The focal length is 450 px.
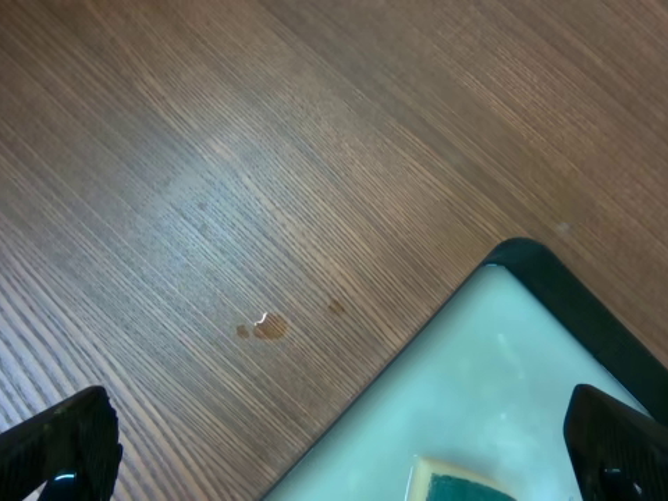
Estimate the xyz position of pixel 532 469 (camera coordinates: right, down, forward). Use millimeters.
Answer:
(122, 135, 274)

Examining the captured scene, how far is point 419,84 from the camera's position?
329mm

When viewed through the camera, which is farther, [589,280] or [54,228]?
[589,280]

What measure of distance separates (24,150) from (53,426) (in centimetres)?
26.6

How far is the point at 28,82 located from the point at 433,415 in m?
0.332

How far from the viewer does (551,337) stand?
0.964ft

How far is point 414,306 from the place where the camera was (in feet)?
0.951

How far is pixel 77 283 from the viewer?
26.7cm

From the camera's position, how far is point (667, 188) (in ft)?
1.102

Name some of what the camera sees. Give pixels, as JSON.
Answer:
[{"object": "sponge", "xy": [454, 483]}]

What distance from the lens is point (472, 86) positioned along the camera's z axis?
335 millimetres

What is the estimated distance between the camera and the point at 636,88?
354 mm

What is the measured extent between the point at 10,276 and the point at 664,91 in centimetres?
48.7

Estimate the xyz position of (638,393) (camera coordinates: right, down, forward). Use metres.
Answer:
(0.196, 0.092, 0.284)

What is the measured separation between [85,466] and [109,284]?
203mm

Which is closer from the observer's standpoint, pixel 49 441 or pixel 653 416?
pixel 49 441

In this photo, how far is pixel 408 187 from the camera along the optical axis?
309 millimetres

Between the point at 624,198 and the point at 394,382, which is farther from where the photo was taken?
the point at 624,198
